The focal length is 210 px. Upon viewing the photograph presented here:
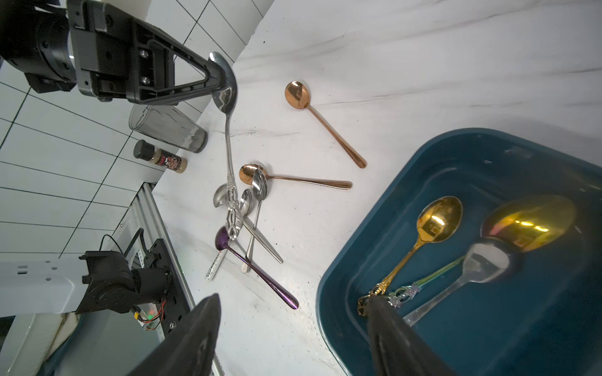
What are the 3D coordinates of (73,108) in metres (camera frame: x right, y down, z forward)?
(-0.453, -0.155, 0.435)

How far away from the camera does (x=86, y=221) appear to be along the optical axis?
0.57m

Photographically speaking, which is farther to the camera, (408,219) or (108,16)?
(408,219)

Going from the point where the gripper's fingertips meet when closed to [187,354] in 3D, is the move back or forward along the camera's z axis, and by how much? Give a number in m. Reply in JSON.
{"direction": "back", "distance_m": 0.030}

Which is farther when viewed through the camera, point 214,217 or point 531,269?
point 214,217

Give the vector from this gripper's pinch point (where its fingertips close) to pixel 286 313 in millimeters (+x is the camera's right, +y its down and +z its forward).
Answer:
(-9, 119, 211)

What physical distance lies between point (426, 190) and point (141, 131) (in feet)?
1.62

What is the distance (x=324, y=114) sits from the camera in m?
0.36

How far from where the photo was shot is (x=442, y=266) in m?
0.23

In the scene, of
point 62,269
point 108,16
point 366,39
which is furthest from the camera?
point 366,39

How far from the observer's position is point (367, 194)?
0.950 ft

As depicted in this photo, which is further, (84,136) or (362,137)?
(84,136)

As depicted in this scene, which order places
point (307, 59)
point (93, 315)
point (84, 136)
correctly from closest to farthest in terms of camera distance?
point (307, 59)
point (84, 136)
point (93, 315)

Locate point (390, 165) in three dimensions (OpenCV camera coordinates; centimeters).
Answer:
(13.3, -2.8, 28.4)

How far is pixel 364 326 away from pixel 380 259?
75 millimetres

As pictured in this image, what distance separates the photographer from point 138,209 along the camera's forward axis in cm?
59.0

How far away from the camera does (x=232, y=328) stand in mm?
345

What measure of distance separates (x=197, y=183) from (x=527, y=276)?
0.54 m

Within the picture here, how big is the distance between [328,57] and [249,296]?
1.368ft

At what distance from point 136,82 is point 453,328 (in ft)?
1.20

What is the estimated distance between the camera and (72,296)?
0.944ft

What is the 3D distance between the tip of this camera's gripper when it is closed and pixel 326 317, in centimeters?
15.4

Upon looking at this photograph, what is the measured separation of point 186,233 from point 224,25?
48.4 cm

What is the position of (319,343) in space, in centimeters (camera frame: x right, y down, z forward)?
(3.5, 18.9, 27.3)

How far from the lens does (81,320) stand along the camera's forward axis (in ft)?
1.92

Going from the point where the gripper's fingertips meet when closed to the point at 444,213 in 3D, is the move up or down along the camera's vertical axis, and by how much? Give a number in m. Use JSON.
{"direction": "up", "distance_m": 0.026}

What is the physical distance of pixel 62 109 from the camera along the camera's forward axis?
426mm
